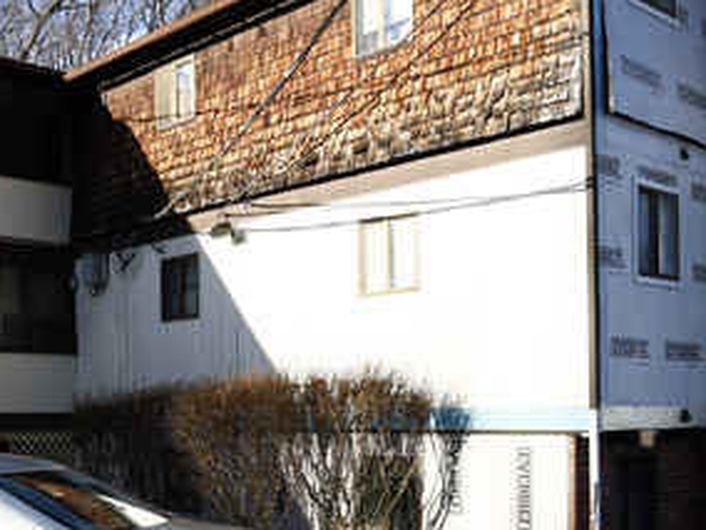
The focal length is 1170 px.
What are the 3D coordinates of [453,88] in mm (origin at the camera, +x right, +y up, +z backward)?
(1139, 2039, -13869)

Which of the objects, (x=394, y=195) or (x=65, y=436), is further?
(x=65, y=436)

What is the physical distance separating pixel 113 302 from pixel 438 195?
21.5 ft

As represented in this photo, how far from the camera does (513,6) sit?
44.2ft

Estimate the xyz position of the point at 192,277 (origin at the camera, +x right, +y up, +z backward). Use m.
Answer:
(-2.36, -0.18, -17.09)

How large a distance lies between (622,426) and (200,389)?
5.14 meters

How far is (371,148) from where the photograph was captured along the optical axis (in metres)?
14.7

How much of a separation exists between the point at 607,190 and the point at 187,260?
6872 mm

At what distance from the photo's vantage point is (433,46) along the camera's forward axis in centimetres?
1419

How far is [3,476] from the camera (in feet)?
20.3

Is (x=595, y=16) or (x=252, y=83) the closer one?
(x=595, y=16)

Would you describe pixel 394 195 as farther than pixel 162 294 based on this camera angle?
No

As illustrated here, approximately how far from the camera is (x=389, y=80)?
48.1 ft

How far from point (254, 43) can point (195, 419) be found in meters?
5.58

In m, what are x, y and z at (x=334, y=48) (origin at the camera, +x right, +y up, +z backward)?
(-0.26, 2.81, -15.40)

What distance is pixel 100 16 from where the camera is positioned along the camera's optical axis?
3428 centimetres

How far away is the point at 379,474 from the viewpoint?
44.4ft

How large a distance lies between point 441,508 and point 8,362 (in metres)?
7.72

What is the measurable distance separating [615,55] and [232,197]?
5.86 meters

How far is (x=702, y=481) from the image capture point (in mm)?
14307

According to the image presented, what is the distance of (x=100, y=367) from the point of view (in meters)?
18.2
